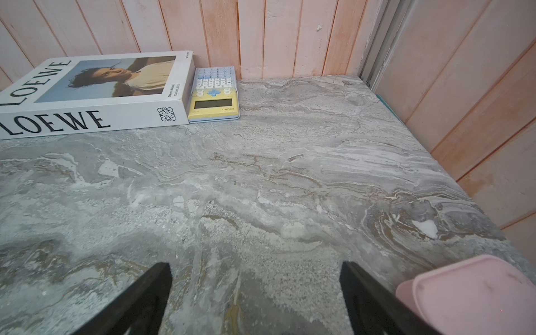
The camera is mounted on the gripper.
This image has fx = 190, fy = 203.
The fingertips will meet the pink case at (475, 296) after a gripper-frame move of 15 cm to the right, 4 cm down and 1 cm forward.
